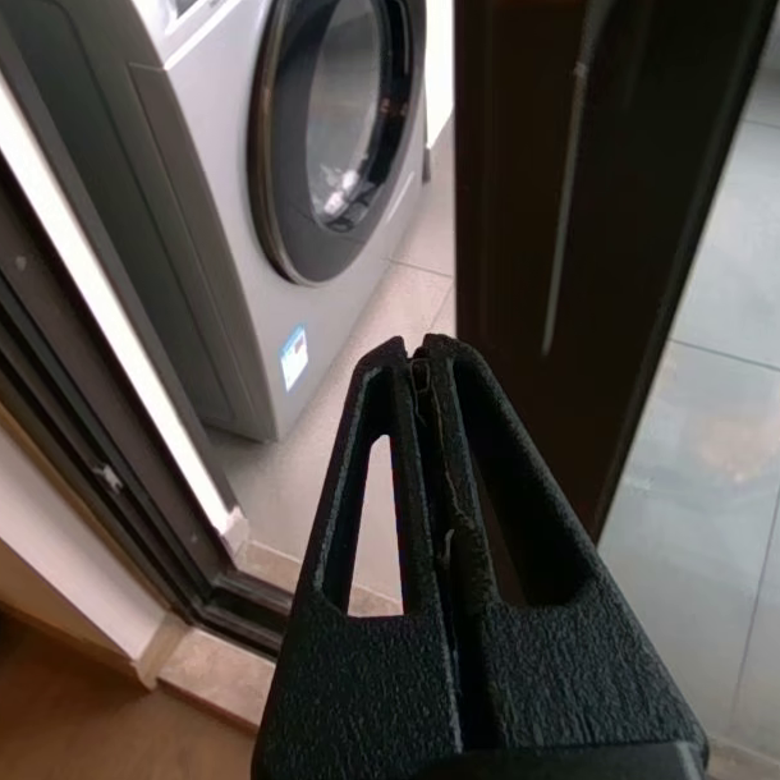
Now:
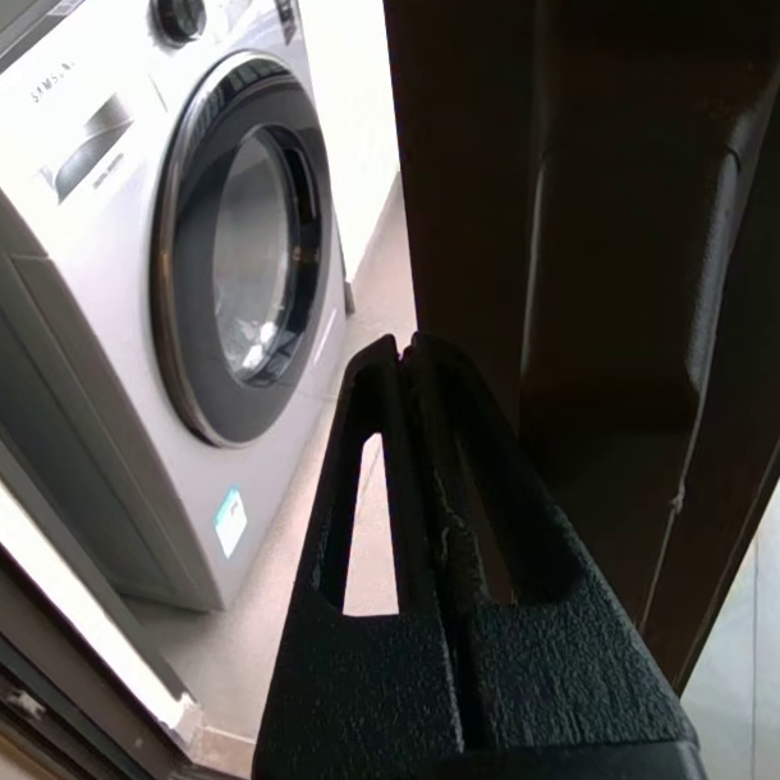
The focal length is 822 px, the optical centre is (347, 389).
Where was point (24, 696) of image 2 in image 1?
[107, 469]
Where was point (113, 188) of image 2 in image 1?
[227, 9]
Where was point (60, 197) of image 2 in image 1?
[179, 12]
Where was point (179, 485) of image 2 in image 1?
[254, 312]
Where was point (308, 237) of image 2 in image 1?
[398, 91]
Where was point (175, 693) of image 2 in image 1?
[228, 505]
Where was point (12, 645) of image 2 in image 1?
[100, 421]
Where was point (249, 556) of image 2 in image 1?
[306, 396]
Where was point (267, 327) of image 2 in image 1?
[349, 176]
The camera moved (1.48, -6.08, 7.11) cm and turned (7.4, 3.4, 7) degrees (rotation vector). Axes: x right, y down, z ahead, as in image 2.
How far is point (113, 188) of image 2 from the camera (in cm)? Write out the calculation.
Match in image 1: (227, 9)
Lens distortion: small
Without the rotation = (227, 9) rotated by (-7.4, -3.4, -7) degrees = (146, 147)
Shift in y = 147 - 188 = -41 px
Pixels from centre = 147 - 389 = -242 px
Depth = (focal length × move down - pixels from centre × move ahead) / shift = (822 × (-6.08) - (-242) × 7.11) / (-41) = (-4997.76 - (-1720.62)) / (-41) = -3277.14 / (-41) = 79.9 cm
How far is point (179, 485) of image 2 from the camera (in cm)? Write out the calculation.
Match in image 1: (254, 312)
Lens distortion: small
Without the rotation = (254, 312) rotated by (-7.4, -3.4, -7) degrees = (202, 433)
Shift in y = 433 - 485 = -52 px
Pixels from centre = 433 - 389 = 44 px
Depth = (focal length × move down - pixels from centre × move ahead) / shift = (822 × (-6.08) - 44 × 7.11) / (-52) = (-4997.76 - 312.84) / (-52) = -5310.6 / (-52) = 102.1 cm
